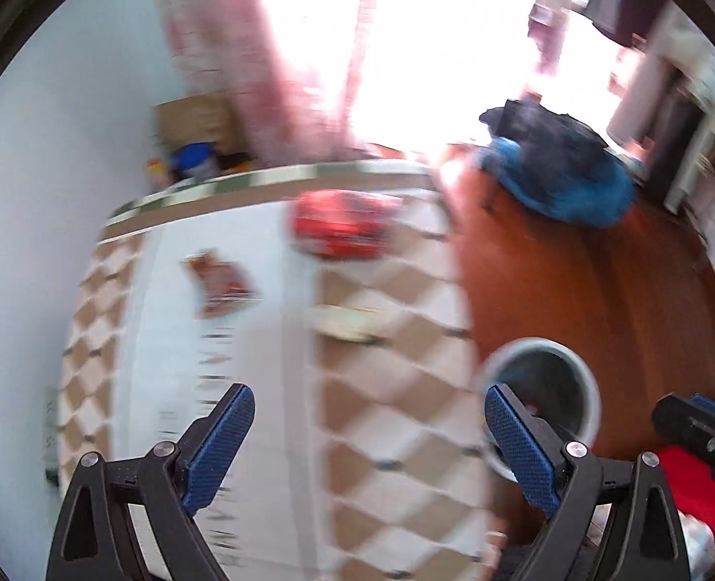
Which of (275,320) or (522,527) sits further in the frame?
(522,527)

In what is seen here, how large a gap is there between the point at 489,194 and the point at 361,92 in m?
0.573

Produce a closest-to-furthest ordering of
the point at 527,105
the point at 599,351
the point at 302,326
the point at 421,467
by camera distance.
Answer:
1. the point at 421,467
2. the point at 302,326
3. the point at 599,351
4. the point at 527,105

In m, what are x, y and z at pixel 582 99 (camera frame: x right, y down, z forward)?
(0.844, -0.744, 0.724)

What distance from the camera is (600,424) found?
0.580 metres

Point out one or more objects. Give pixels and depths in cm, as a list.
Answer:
- brown torn wrapper (219,282): 31.9 cm
- cardboard box (194,116): 81.7 cm
- checked cloth (390,410): 26.5 cm
- grey round bin (544,395): 49.5 cm
- pale yellowish wrapper (348,324): 30.7 cm

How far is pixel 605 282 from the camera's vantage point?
2.587 feet

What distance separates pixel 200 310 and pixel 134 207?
12.23 inches

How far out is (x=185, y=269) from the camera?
0.352 meters

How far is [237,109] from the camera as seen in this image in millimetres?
726

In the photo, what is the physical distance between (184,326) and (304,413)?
179 mm

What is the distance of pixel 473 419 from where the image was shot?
0.849 feet

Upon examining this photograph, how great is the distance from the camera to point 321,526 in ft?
0.702

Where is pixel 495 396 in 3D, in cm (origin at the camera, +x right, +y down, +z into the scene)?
(5.1, 3.9, 9.7)

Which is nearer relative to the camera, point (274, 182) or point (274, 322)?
point (274, 322)

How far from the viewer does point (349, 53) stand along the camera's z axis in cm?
63.8

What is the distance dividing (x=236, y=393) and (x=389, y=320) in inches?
8.87

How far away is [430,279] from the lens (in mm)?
329
